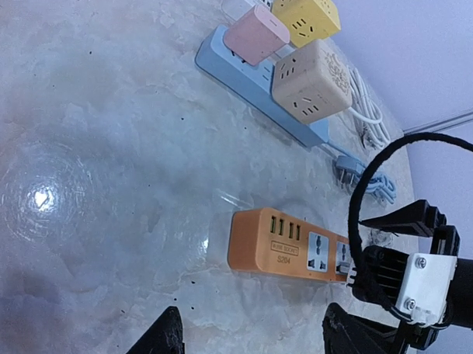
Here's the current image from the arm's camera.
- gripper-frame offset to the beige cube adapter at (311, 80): 5.2 centimetres right / 6.9 centimetres up / 16.9 centimetres forward
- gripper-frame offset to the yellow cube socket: 6.6 centimetres right / 13.7 centimetres up / 25.1 centimetres forward
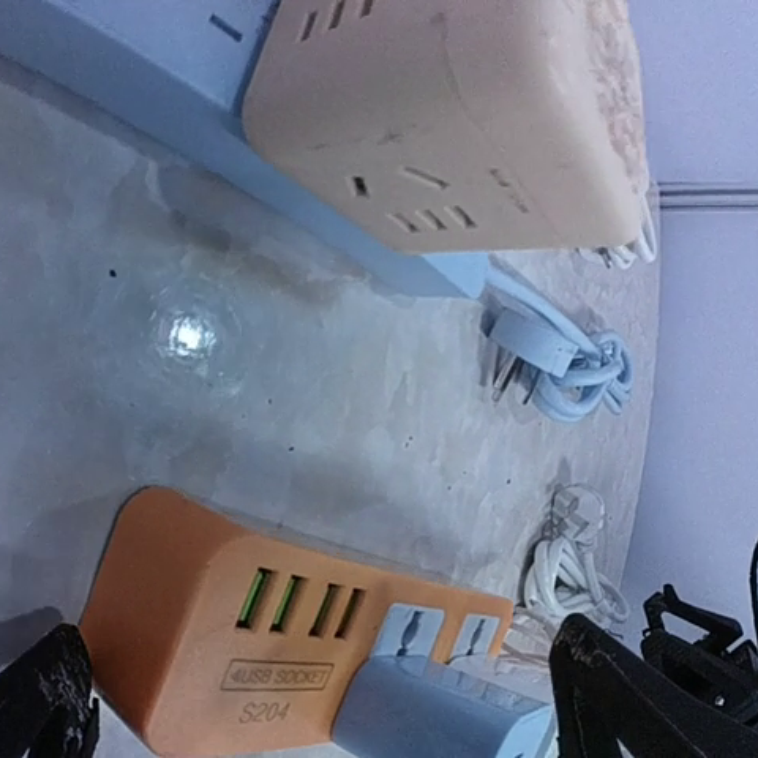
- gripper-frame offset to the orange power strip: 1.7 centimetres left / 0.4 centimetres up / 0.2 centimetres forward
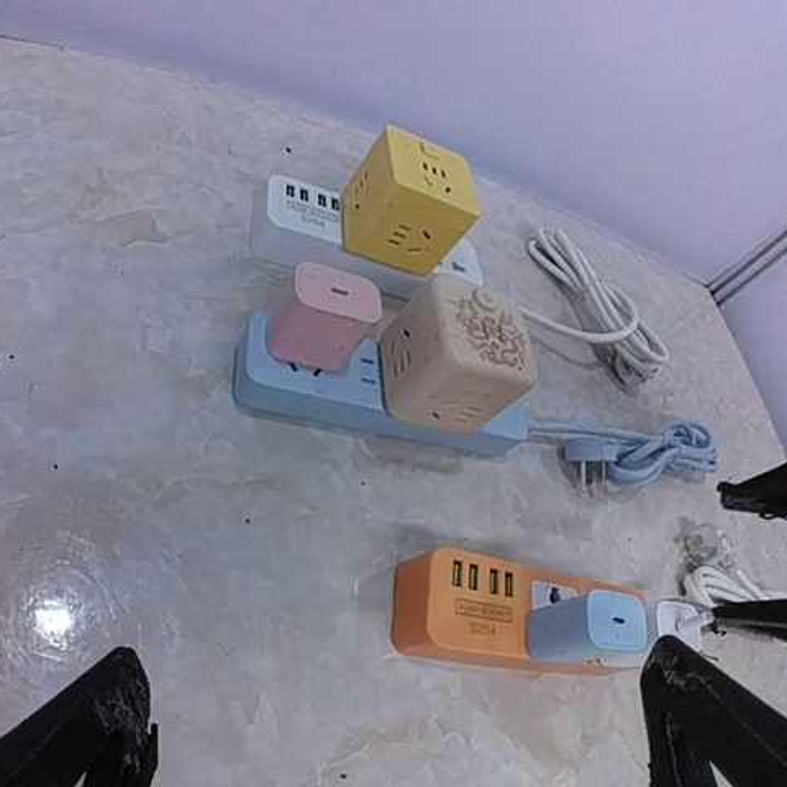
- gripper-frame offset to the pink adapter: 2.6 centimetres left / 1.0 centimetres up / 17.8 centimetres forward
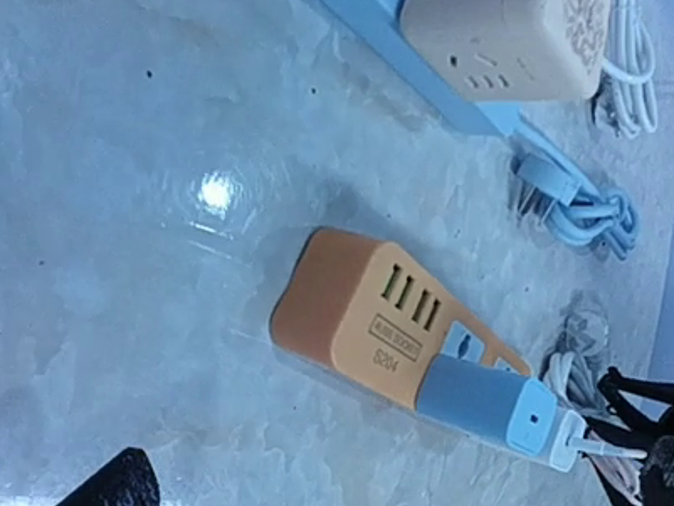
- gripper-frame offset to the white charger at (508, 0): 3.5 centimetres right / 6.2 centimetres up / 12.1 centimetres forward
